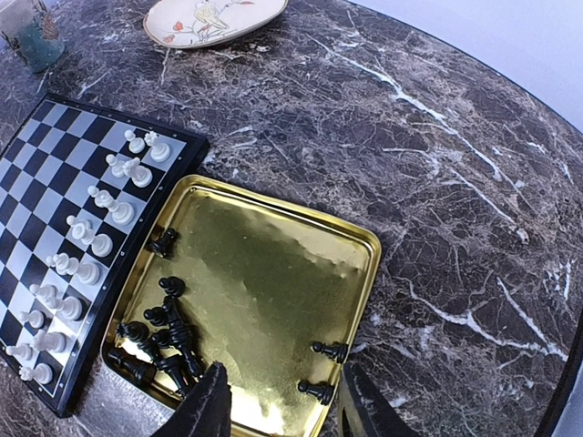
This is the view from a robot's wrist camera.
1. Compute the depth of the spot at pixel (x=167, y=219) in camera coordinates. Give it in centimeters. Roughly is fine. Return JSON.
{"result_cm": 25}
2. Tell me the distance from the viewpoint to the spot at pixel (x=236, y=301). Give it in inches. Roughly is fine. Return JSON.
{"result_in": 9}
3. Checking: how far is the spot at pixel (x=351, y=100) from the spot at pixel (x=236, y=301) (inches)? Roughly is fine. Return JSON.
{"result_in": 9}
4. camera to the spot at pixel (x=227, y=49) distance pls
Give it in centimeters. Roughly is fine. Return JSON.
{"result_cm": 34}
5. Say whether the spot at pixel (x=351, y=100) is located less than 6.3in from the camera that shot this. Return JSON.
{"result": false}
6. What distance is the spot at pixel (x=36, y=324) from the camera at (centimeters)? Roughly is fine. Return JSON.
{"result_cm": 20}
